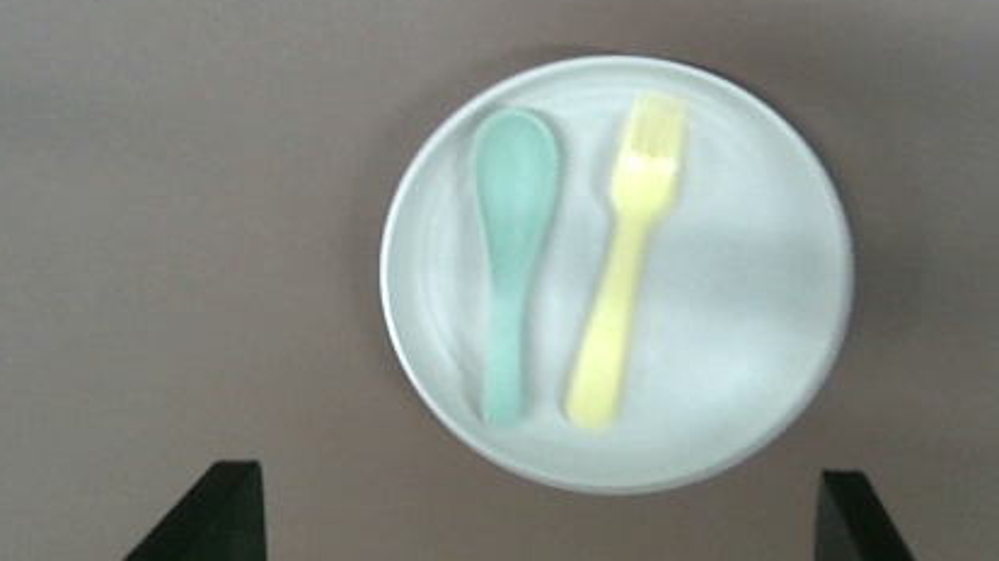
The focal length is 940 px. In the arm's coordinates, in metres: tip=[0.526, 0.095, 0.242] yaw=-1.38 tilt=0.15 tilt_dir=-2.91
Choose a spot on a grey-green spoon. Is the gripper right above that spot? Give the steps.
Grey-green spoon: pixel (514, 146)
Where the gripper would land: (572, 174)
Gap right in the image ≈ -0.025 m
Gap up in the image ≈ 0.015 m
Image right, in the arm's axes = (cos(yaw), sin(yaw)) = (cos(-1.38), sin(-1.38)) = (0.190, -0.982)
Image up, in the arm's axes = (-sin(yaw), cos(yaw)) = (0.982, 0.190)
Move = gap right × image right + gap up × image up = -0.025 × (0.190, -0.982) + 0.015 × (0.982, 0.190) = (0.010, 0.027) m
New position = tip + move = (0.526, 0.095) + (0.010, 0.027) = (0.536, 0.122) m
Distance to move = √(0.010² + 0.027²) = 0.029 m
Lined up (within 0.02 m)? 0.029 ≥ 0.02, so no
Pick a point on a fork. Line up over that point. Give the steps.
Fork: pixel (644, 182)
Where the gripper would land: (572, 174)
Gap right in the image ≈ 0.031 m
Gap up in the image ≈ -0.003 m
Image right, in the arm's axes = (cos(yaw), sin(yaw)) = (cos(-1.38), sin(-1.38)) = (0.190, -0.982)
Image up, in the arm's axes = (-sin(yaw), cos(yaw)) = (0.982, 0.190)
Move = gap right × image right + gap up × image up = 0.031 × (0.190, -0.982) + (-0.003) × (0.982, 0.190) = (0.003, -0.031) m
New position = tip + move = (0.526, 0.095) + (0.003, -0.031) = (0.529, 0.064) m
Distance to move = √(0.003² + (-0.031)²) = 0.031 m
Already lined up (within 0.02 m)? 0.031 ≥ 0.02, so no
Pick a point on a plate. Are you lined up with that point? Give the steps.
Plate: pixel (746, 279)
Where the gripper would land: (572, 174)
Gap right in the image ≈ 0.077 m
Gap up in the image ≈ -0.050 m
Image right, in the arm's axes = (cos(yaw), sin(yaw)) = (cos(-1.38), sin(-1.38)) = (0.190, -0.982)
Image up, in the arm's axes = (-sin(yaw), cos(yaw)) = (0.982, 0.190)
Move = gap right × image right + gap up × image up = 0.077 × (0.190, -0.982) + (-0.050) × (0.982, 0.190) = (-0.034, -0.085) m
New position = tip + move = (0.526, 0.095) + (-0.034, -0.085) = (0.492, 0.010) m
Distance to move = √((-0.034)² + (-0.085)²) = 0.092 m
Lined up (within 0.02 m)? 0.092 ≥ 0.02, so no
